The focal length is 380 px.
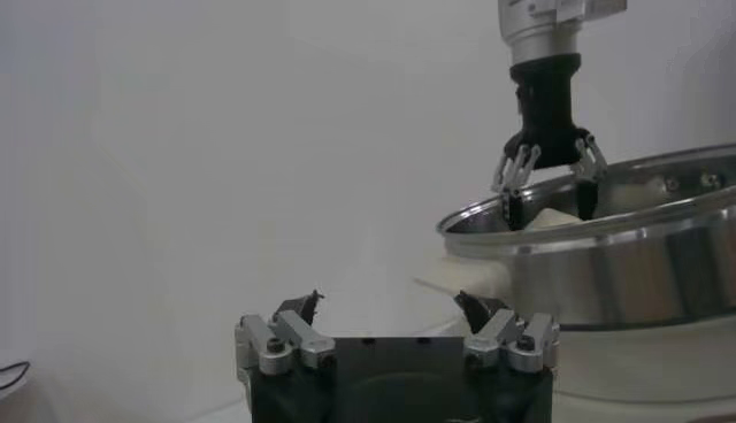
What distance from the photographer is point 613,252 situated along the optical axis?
22.5 centimetres

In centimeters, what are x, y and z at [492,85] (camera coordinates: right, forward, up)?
(22.5, 69.1, 23.3)

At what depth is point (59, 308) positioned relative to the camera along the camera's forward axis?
20.92 inches

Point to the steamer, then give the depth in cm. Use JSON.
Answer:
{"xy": [644, 254], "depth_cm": 22.0}

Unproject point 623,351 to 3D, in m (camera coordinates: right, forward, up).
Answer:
(0.159, 0.235, -0.086)

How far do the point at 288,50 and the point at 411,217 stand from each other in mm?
338

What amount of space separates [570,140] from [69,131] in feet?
2.094

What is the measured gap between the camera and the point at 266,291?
0.601 m

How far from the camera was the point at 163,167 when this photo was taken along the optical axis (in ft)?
1.825

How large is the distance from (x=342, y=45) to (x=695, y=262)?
55.3 cm

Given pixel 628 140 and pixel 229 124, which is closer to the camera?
pixel 229 124

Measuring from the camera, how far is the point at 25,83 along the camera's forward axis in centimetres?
50.8

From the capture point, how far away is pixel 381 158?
640 mm

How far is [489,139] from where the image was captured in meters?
0.691

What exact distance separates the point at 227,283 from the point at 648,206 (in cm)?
56.4

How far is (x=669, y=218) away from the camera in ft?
0.703

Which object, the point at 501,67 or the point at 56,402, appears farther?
the point at 501,67
